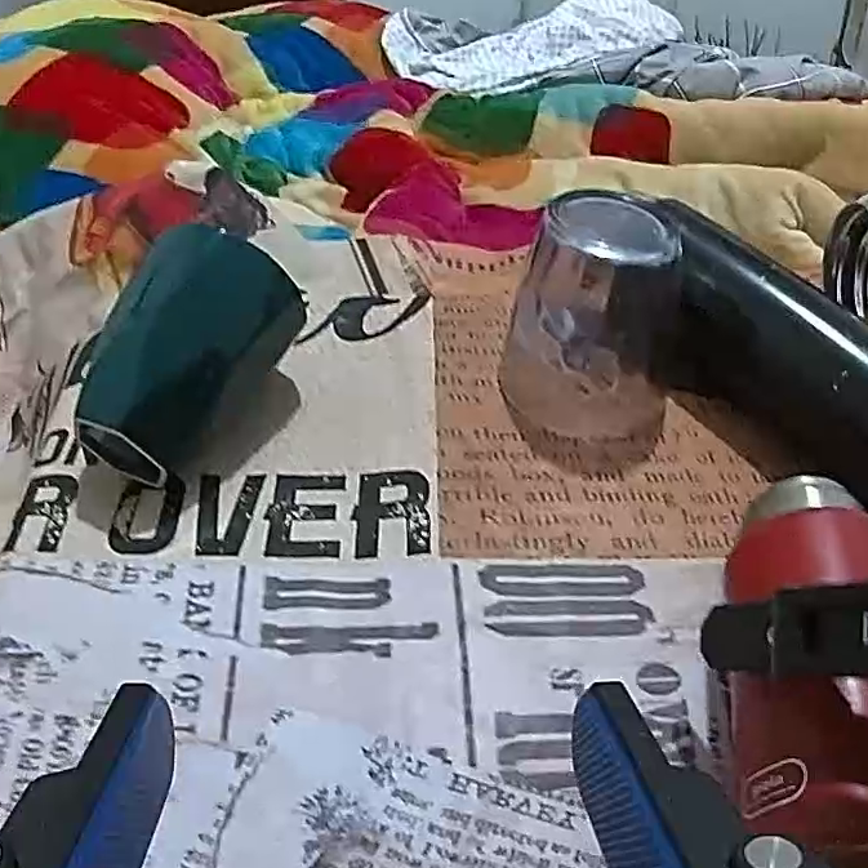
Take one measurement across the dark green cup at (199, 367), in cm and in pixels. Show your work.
True span ≈ 6.4 cm
Opposite edges: (113, 309), (248, 400)
Apparent span = sqrt((248 - 113)^2 + (400 - 309)^2) = 163 px
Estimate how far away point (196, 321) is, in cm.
28.5
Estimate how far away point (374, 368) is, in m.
0.355
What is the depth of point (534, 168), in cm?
71.3
